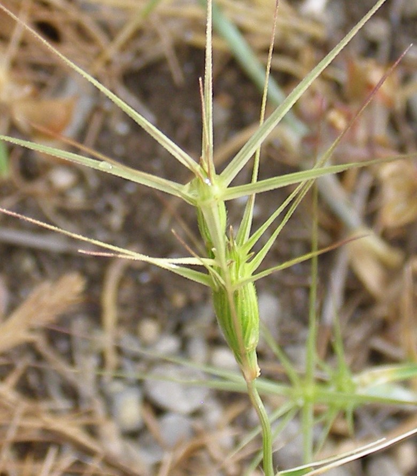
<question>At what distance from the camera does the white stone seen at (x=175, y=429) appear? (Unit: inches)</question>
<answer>around 6.1 inches</answer>
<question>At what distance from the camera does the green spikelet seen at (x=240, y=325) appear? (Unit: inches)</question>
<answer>around 3.8 inches</answer>
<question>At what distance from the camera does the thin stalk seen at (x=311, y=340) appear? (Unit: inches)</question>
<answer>around 4.8 inches</answer>
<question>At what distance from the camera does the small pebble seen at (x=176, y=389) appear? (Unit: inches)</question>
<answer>around 6.2 inches</answer>
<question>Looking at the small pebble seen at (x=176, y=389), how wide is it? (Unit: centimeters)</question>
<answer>around 0.8 centimeters</answer>
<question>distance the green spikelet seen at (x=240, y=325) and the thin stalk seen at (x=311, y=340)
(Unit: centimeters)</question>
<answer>around 2.9 centimeters</answer>
